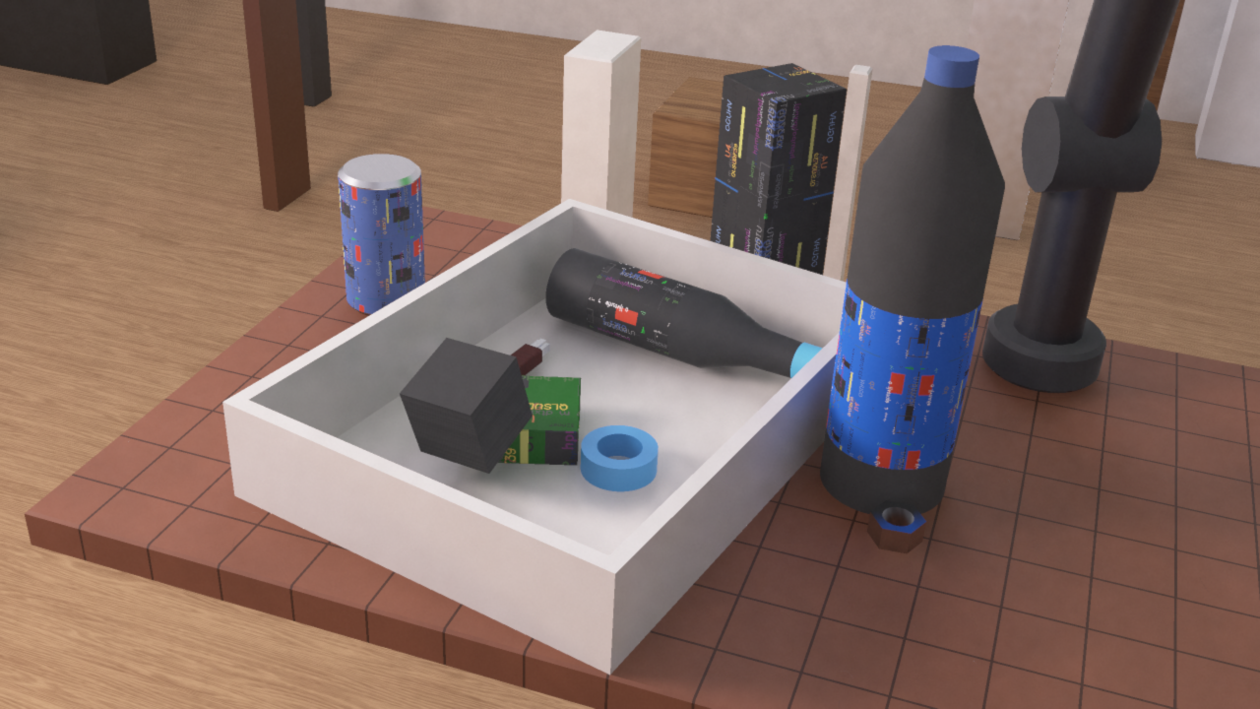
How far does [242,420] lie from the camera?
0.881 metres

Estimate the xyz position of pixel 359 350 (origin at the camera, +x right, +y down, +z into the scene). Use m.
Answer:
(-0.192, -0.003, 0.973)

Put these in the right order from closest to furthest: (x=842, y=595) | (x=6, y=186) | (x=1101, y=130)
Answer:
(x=842, y=595) → (x=1101, y=130) → (x=6, y=186)

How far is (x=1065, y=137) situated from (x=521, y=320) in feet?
1.480

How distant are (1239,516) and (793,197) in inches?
15.92

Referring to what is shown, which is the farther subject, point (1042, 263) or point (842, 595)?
point (1042, 263)

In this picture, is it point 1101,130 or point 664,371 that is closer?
point 1101,130

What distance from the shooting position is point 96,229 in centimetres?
297.5

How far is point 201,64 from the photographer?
391.4 centimetres

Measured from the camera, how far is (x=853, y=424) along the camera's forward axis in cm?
91.2

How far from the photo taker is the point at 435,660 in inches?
32.78

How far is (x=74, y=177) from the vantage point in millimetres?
3205

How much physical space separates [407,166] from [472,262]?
10.5 cm

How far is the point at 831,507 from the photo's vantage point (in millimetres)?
940

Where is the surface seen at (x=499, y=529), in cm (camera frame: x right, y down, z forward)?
(-7.5, 10.1, 79.0)

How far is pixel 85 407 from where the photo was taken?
238.1 cm

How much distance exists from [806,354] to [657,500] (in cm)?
17.8

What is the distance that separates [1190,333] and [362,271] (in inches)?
84.90

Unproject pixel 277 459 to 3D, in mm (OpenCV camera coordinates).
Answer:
(-226, 67, 878)

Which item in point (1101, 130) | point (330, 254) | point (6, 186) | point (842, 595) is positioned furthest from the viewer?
point (6, 186)

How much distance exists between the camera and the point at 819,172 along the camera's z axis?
1100 mm

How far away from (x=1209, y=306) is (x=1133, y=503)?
2.132 metres

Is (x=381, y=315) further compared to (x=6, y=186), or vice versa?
(x=6, y=186)
